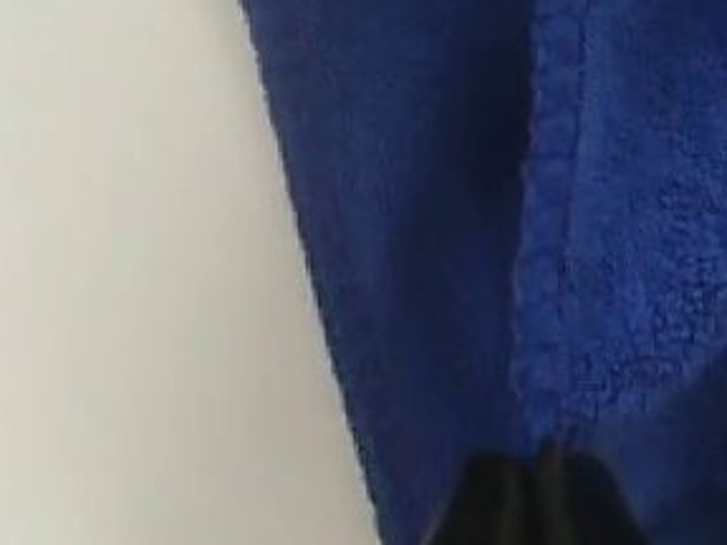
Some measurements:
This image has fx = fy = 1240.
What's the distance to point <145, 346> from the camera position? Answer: Roughly 0.167 metres.
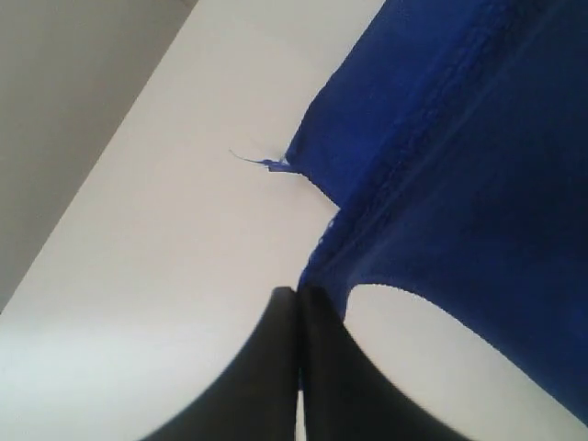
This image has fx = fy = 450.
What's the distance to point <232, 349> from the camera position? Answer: Roughly 0.368 metres.
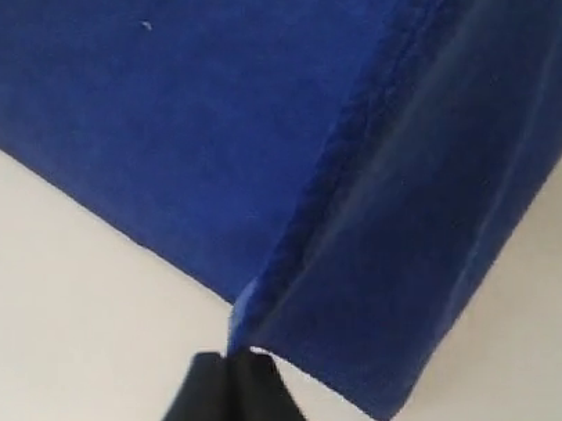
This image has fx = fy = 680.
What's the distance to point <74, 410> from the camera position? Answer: Roughly 0.348 metres.
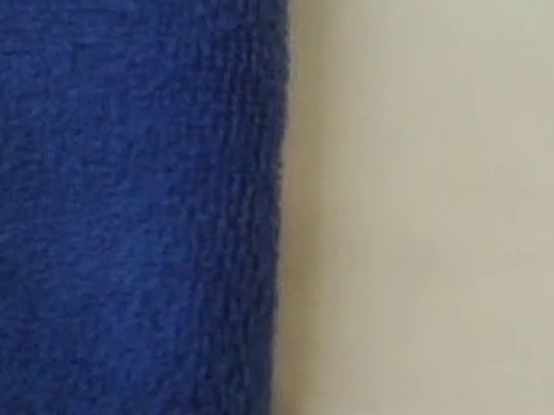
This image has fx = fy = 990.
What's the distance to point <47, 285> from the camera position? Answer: Roughly 0.120 metres.
